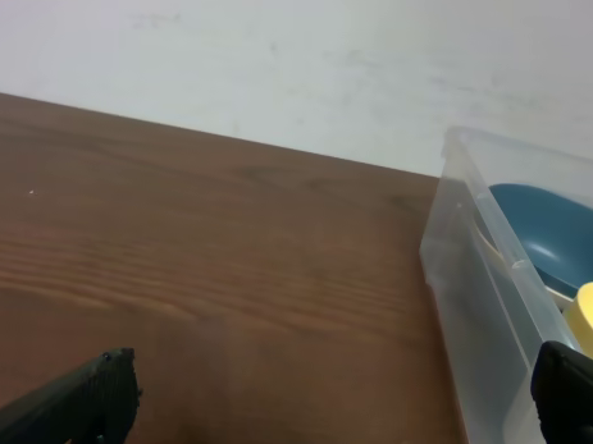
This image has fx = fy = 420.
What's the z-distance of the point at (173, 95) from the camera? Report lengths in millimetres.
About 558 millimetres
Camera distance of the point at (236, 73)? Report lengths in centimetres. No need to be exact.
About 54 centimetres
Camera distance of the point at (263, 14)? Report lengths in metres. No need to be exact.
About 0.50 metres
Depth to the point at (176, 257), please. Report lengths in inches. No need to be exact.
About 15 inches
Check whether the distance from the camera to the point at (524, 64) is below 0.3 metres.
No
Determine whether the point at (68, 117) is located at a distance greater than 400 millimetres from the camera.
Yes
